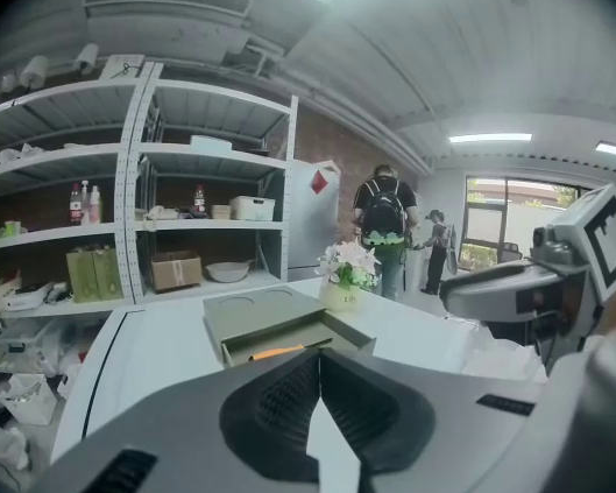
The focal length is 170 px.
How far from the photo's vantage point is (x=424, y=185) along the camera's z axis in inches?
154.34

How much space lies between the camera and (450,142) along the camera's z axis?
263.5 cm

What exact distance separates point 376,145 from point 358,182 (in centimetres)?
92.0

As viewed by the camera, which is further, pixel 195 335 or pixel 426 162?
pixel 426 162

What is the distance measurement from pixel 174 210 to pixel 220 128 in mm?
925

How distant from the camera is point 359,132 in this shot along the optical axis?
7.960 ft

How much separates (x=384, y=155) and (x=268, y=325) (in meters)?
3.558

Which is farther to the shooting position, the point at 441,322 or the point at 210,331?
the point at 441,322

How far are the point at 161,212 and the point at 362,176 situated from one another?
103.45 inches

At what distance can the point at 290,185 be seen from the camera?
1211mm

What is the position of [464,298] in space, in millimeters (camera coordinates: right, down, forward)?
(131, 41, 113)

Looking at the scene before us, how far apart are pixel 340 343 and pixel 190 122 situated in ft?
5.964

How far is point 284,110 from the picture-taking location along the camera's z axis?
109.4cm

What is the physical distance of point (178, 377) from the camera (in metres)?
0.195

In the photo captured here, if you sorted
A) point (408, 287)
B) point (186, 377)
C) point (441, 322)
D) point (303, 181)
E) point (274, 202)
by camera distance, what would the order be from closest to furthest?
point (186, 377), point (441, 322), point (274, 202), point (303, 181), point (408, 287)

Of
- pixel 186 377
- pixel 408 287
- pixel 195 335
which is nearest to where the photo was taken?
pixel 186 377

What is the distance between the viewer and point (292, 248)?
136.7 centimetres

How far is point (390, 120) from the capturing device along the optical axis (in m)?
2.468

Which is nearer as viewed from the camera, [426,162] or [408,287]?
[408,287]

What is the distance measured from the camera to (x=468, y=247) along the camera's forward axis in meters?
3.269

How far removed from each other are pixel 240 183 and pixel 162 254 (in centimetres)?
92.7

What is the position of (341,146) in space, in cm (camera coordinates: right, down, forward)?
(46.6, -143.0, 232.4)

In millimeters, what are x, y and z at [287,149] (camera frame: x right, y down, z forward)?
(-147, -676, 1158)
